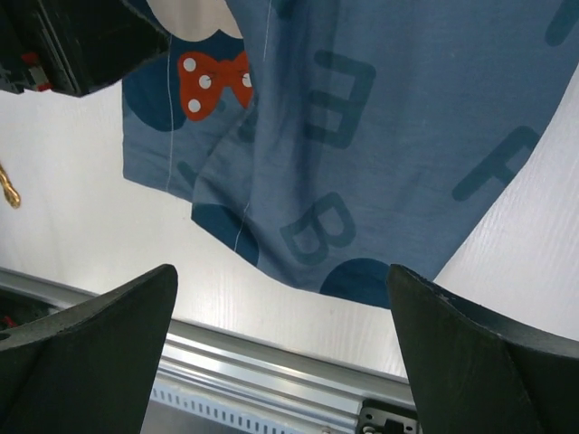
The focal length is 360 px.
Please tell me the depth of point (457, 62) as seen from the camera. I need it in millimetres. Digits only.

216

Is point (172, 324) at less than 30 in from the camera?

yes

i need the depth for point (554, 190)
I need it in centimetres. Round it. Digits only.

24

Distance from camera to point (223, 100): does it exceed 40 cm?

no

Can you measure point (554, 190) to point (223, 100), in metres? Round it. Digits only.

0.24

